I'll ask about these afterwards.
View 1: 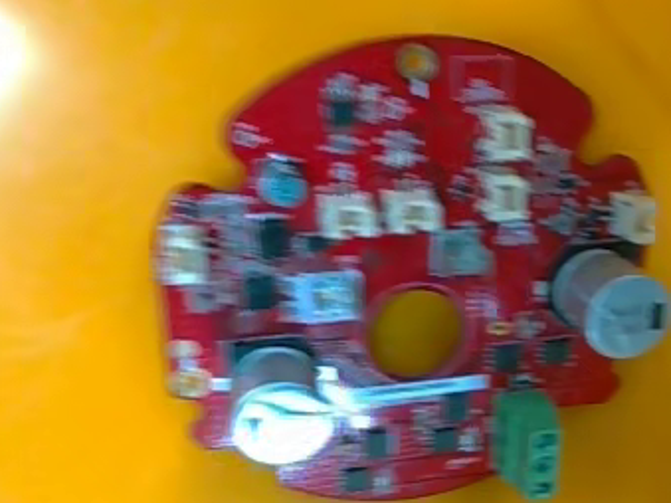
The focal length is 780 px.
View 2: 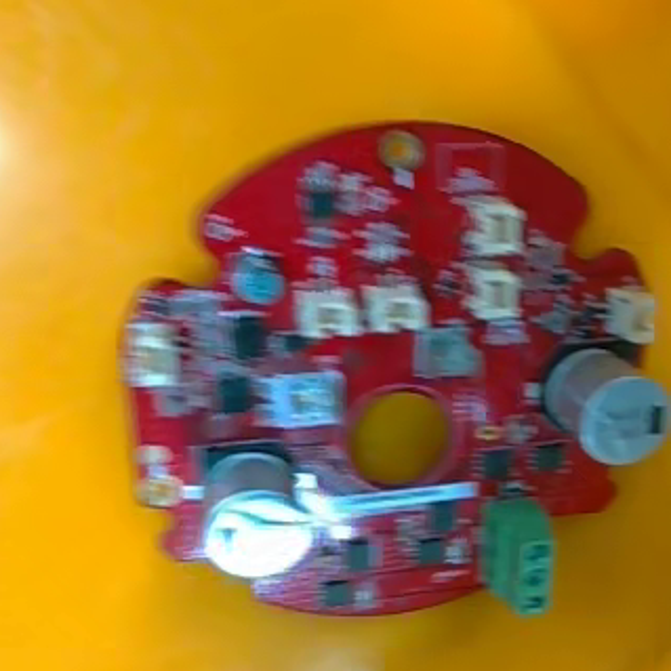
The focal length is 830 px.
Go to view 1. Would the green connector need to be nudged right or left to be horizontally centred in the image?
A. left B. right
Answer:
A.
